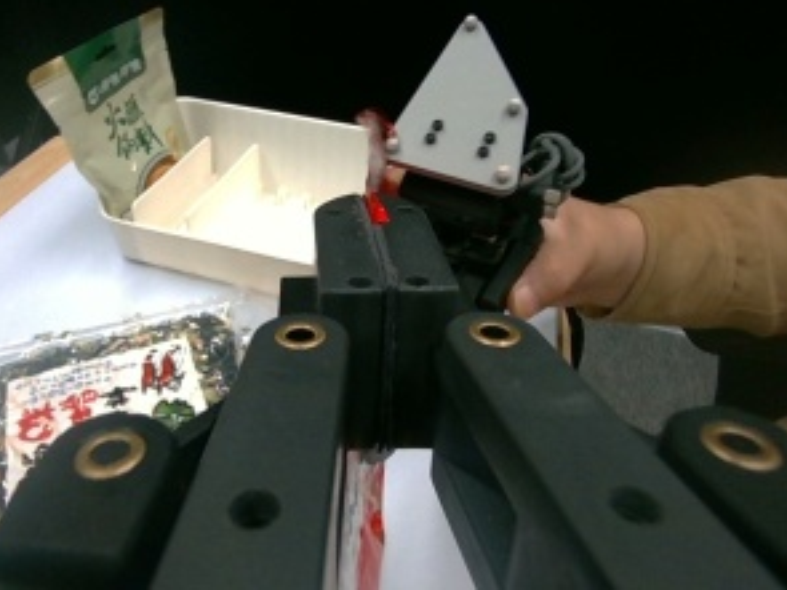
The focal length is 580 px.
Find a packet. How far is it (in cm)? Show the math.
Pixel: (102, 89)
Edge pixels: (91, 38), (162, 173)
Apparent span = √((162 - 91)² + (173 - 38)²) = 153 px
True span ≈ 12.4 cm
Distance from the camera = focal length × true span / apparent span = 580 × 12.4 / 153 = 47.0 cm
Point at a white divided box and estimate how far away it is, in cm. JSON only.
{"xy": [244, 185], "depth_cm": 53.2}
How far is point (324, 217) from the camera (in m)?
0.116
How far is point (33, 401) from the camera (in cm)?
36.9
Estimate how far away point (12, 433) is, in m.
0.350
